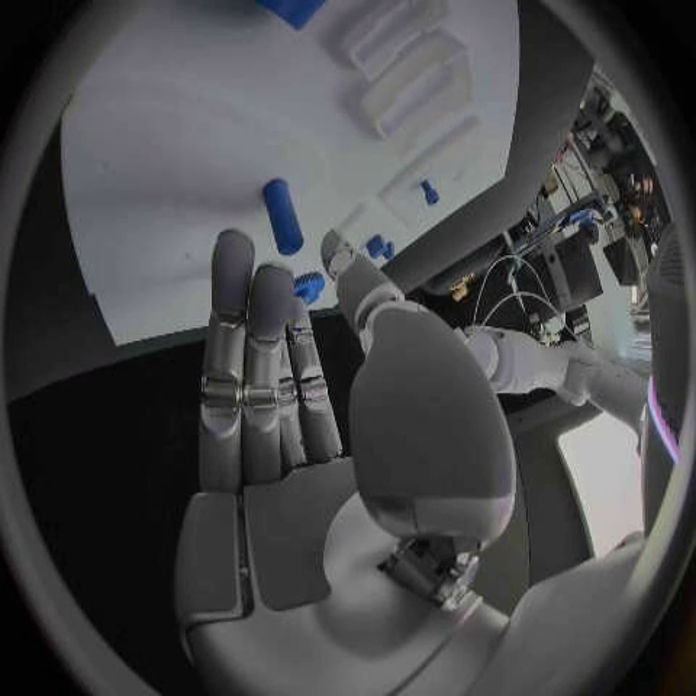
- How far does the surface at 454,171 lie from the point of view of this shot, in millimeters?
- Approximately 155 mm.
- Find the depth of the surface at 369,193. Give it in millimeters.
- The depth is 157 mm.
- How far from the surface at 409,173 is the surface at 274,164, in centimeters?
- Close to 11.9 cm.
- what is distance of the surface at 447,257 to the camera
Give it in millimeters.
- The surface at 447,257 sits about 492 mm away.
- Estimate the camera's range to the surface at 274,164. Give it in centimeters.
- I'd estimate 9.3 cm.
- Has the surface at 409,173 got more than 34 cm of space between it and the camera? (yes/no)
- No
